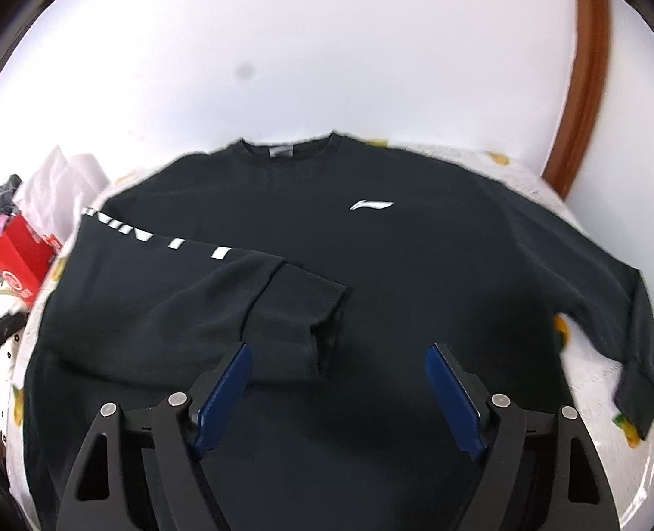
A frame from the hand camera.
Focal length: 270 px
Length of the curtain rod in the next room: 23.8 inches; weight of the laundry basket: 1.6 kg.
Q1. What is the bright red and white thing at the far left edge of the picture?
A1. It looks like a red bag or packet with a white marking on it.

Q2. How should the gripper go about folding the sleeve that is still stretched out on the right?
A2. Grasp it near the cuff, lift it gently and lay it flat across the body without wrinkling the fabric.

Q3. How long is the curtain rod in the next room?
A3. 23.8 inches

Q4. which one closer to camera, the white wall at 333,60 or the point at 393,491? Format: JSON
A4. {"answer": "point at 393,491"}

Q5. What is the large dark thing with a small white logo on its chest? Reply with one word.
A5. Sweatshirt

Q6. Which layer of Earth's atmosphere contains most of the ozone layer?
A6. The stratosphere

